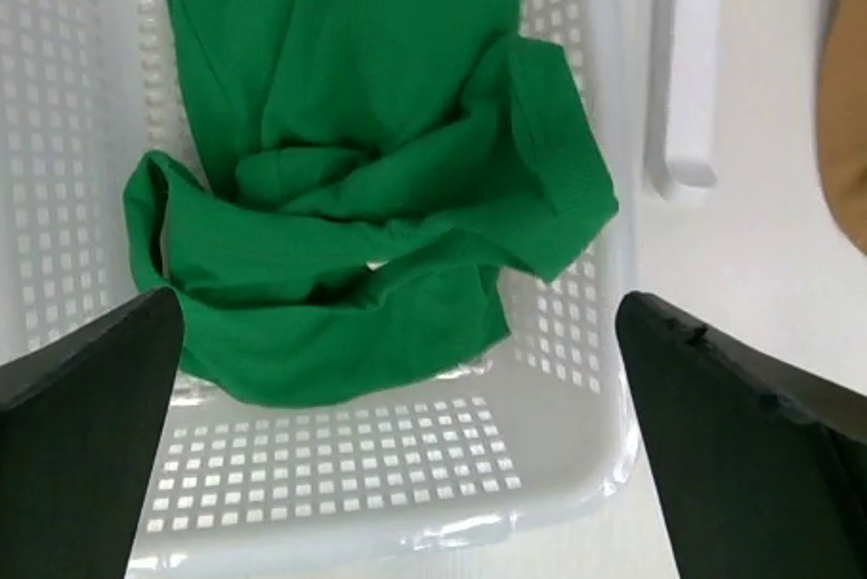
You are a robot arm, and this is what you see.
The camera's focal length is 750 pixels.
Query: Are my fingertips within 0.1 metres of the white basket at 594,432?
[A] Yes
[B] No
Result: B
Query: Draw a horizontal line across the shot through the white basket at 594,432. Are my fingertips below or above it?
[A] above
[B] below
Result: A
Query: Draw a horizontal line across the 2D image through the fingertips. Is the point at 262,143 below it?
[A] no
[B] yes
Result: A
